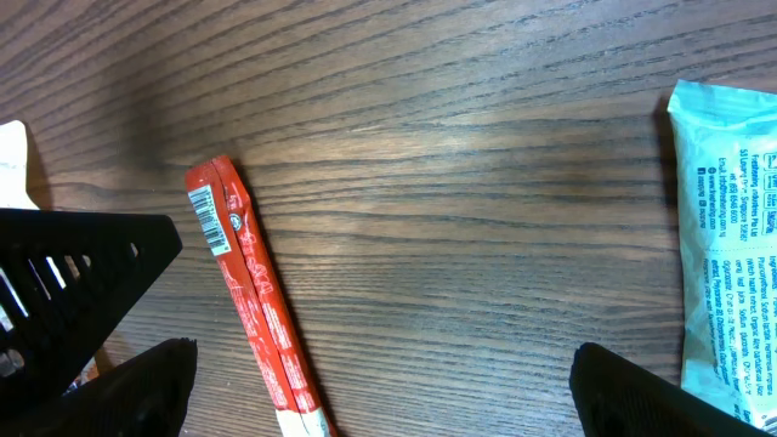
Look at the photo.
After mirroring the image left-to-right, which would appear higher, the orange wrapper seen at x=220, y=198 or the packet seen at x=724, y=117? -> the packet
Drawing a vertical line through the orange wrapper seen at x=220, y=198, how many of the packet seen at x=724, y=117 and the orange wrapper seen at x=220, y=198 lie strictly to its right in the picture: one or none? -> one
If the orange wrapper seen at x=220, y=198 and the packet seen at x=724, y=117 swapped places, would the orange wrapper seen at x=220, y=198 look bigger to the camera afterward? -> yes
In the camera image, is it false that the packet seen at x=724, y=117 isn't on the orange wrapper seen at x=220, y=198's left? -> no
